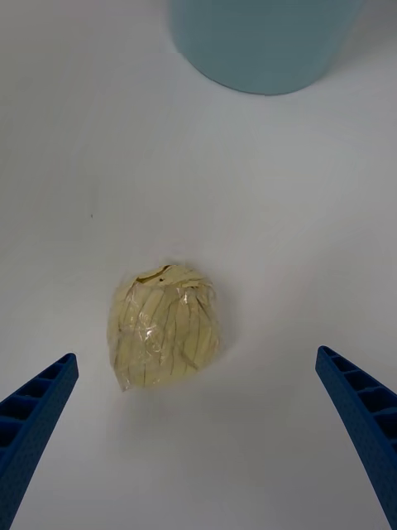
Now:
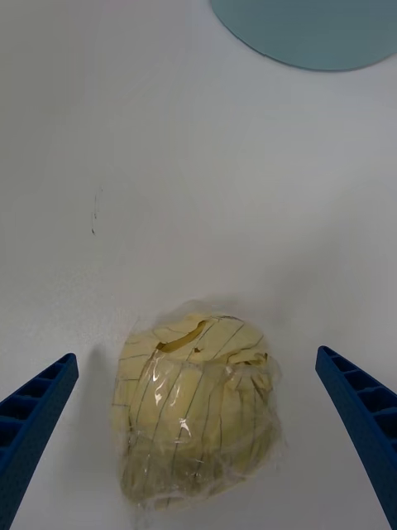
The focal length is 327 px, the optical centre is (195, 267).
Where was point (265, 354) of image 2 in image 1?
[205, 285]
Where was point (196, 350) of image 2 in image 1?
[160, 280]
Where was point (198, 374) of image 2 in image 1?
[161, 293]
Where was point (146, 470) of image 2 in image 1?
[129, 352]
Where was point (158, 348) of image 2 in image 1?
[136, 280]
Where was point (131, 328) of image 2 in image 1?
[120, 284]
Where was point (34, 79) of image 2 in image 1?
[46, 105]
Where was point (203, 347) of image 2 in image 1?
[165, 278]
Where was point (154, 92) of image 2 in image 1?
[136, 114]
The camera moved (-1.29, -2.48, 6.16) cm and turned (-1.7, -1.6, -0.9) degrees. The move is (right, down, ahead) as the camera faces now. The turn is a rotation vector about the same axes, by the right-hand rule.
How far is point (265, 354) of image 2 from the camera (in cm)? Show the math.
In image 1: (205, 285)
Lens distortion: small
Without the rotation = (205, 285) rotated by (1.7, 1.6, 0.9) degrees = (214, 276)
Disparity in y = 276 − 354 = -78 px
Pixels from centre = 276 − 267 = 9 px
Depth = (focal length × move down − pixels from centre × move ahead) / disparity = (327 × (-2.48) − 9 × 6.16) / (-78) = (-810.96 − 55.44) / (-78) = -866.4 / (-78) = 11.1 cm
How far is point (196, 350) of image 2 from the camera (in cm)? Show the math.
In image 1: (160, 280)
Lens distortion: small
Without the rotation = (160, 280) rotated by (1.7, 1.6, 0.9) degrees = (169, 270)
Disparity in y = 270 − 350 = -80 px
Pixels from centre = 270 − 267 = 3 px
Depth = (focal length × move down − pixels from centre × move ahead) / disparity = (327 × (-2.48) − 3 × 6.16) / (-80) = (-810.96 − 18.48) / (-80) = -829.44 / (-80) = 10.4 cm
